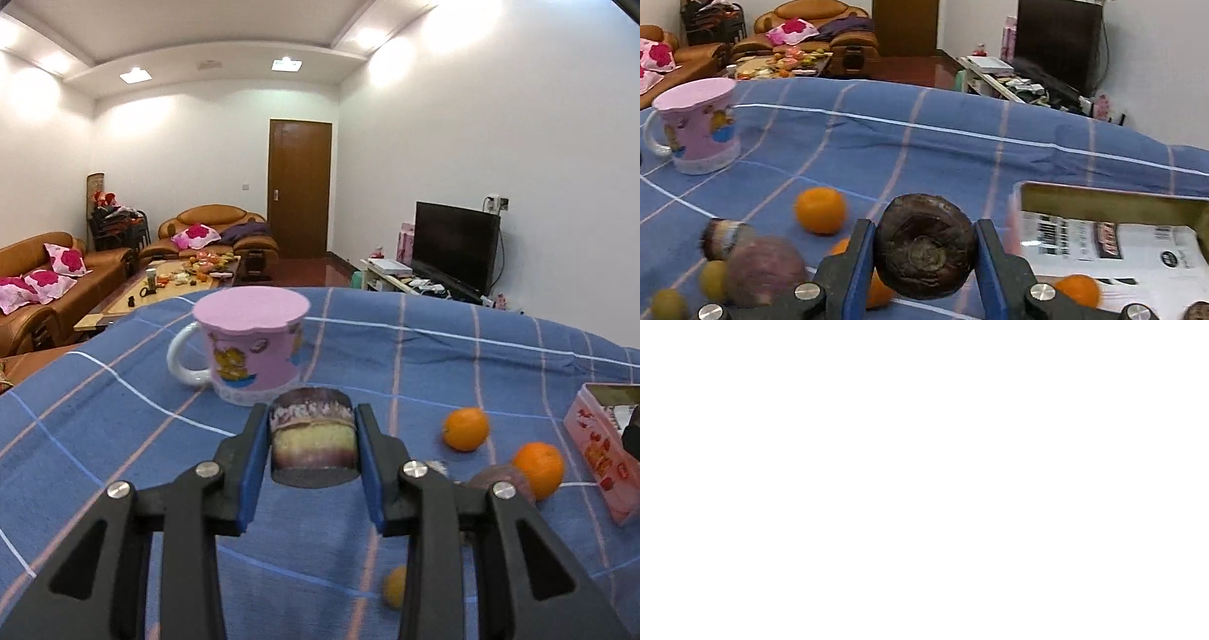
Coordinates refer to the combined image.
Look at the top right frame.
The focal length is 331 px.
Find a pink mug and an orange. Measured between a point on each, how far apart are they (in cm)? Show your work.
Pink mug: at (697, 128), depth ≈ 27.9 cm
Orange: at (820, 210), depth ≈ 23.1 cm
Offset across the image ≈ 16.4 cm
Depth offset = 27.9 − 23.1 = 4.8 cm
Straight-line distance = √(offset across the image² + depth offset²) = √(16.4² + 4.8²) = 17.1 cm
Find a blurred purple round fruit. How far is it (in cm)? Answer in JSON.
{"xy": [764, 270], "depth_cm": 15.1}
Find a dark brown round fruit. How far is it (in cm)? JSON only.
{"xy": [926, 247], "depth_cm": 10.4}
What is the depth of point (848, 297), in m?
0.076
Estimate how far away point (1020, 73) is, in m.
1.989
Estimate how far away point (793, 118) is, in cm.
37.3
